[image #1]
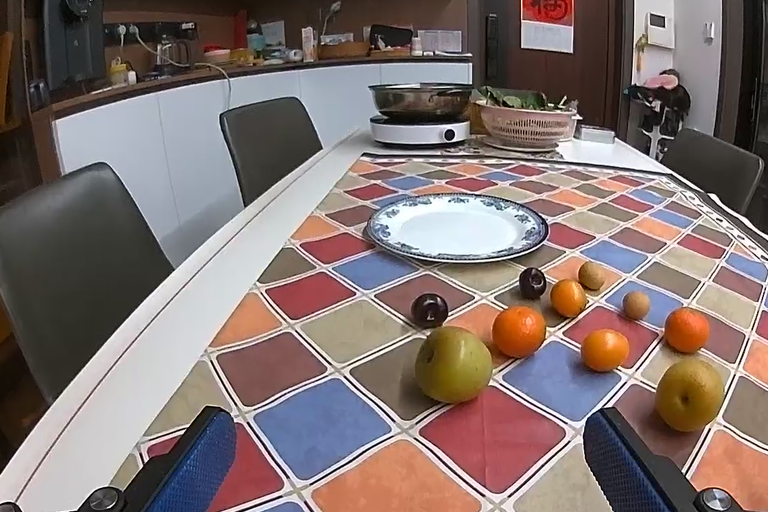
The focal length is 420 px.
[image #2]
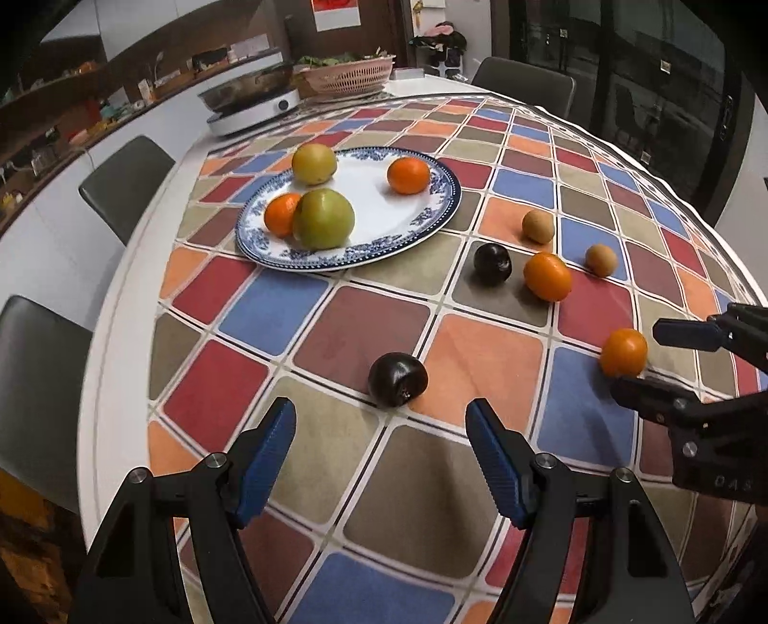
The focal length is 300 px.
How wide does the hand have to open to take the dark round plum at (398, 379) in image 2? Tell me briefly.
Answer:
About 2.9 cm, judging by the image.
